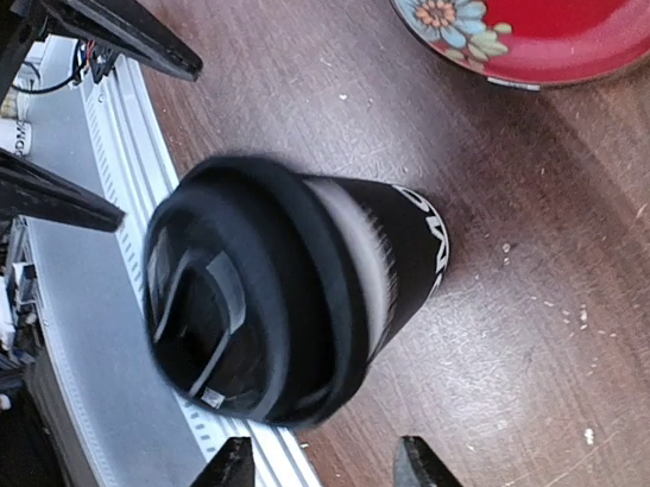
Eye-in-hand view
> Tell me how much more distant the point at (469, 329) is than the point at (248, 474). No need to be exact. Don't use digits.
Ten centimetres
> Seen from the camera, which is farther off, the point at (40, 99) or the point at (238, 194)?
The point at (40, 99)
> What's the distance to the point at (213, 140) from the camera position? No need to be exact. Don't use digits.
Twenty-nine centimetres
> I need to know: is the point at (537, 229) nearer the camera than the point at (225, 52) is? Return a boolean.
True
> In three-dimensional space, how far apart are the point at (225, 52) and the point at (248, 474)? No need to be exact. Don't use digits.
Twenty-eight centimetres
